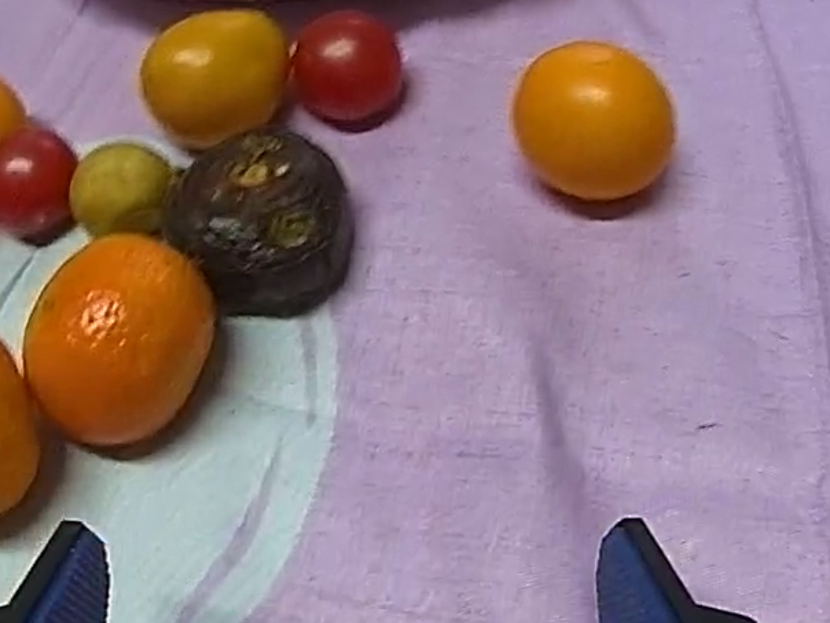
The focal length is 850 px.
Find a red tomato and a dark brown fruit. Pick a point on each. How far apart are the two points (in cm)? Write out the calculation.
Red tomato: pixel (346, 62), depth ≈ 21.4 cm
Dark brown fruit: pixel (263, 205), depth ≈ 18.1 cm
Gap in the image plane ≈ 4.6 cm
Depth gap = 21.4 - 18.1 = 3.3 cm
Total distance = √(gap in the image plane² + depth gap²) = √(4.6² + 3.3²) = 5.7 cm
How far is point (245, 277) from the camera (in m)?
0.181
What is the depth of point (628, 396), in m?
0.163
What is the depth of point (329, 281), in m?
0.189
